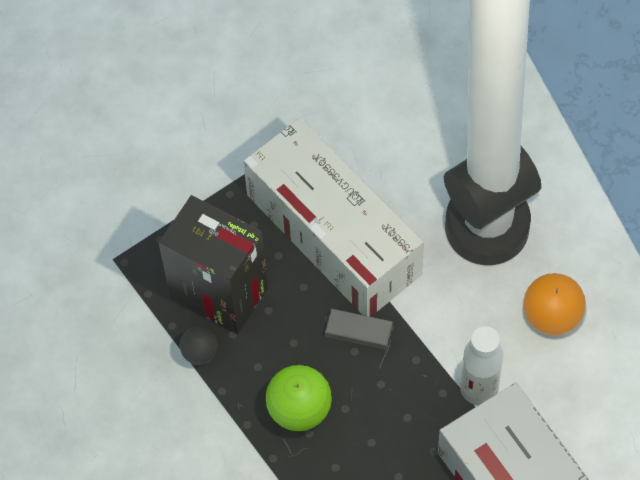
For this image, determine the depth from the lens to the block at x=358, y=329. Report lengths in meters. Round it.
roughly 2.4 m
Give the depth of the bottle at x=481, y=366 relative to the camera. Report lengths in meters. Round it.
roughly 2.3 m
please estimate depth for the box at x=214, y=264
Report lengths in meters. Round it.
roughly 2.3 m
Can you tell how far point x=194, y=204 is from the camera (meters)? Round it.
roughly 2.3 m
